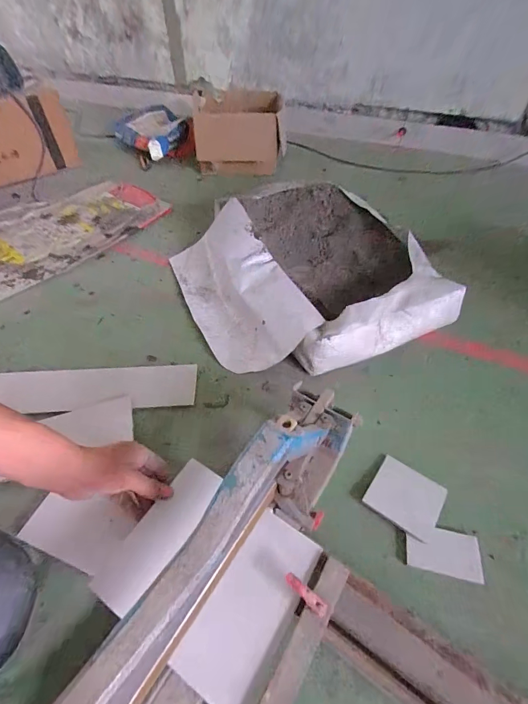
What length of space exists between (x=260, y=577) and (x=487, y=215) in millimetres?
1812

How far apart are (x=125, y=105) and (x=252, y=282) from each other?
1921 millimetres

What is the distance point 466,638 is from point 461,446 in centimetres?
28.3

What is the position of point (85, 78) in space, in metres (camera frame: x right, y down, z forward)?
(-1.048, -1.603, 2.011)

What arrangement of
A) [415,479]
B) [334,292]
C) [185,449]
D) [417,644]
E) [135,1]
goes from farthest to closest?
1. [135,1]
2. [334,292]
3. [185,449]
4. [415,479]
5. [417,644]

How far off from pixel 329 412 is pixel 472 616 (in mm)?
319

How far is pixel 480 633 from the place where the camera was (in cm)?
43.7

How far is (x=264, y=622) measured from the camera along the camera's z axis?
415 millimetres

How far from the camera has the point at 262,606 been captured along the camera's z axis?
0.424 metres

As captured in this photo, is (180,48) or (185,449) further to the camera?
(180,48)

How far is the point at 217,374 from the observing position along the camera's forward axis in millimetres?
721

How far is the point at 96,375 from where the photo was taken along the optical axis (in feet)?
2.304

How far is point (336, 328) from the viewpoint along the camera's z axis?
671mm

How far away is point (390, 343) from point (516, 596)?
0.449m

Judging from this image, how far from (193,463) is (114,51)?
7.314 ft

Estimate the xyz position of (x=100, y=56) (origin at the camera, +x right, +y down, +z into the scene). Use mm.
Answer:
(-894, -1612, 1870)

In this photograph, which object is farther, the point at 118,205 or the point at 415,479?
the point at 118,205

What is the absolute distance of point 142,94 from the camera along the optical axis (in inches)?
75.18

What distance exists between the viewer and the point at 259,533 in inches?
18.69

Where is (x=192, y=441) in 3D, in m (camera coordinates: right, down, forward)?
(-0.130, 0.163, 0.622)

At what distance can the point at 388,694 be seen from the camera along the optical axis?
1.280 ft

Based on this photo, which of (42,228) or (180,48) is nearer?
(42,228)

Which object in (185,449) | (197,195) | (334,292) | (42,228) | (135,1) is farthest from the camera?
(135,1)
